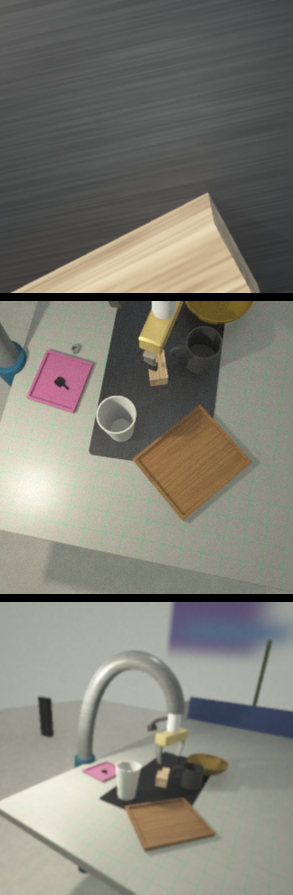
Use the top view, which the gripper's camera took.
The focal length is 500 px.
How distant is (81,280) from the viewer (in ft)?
0.537

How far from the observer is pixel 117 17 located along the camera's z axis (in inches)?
6.91

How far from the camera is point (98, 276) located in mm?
159

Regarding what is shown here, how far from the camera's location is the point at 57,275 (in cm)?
18.4

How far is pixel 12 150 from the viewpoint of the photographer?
186mm

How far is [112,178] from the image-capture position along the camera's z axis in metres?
0.185

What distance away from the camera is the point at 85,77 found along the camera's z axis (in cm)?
18.0
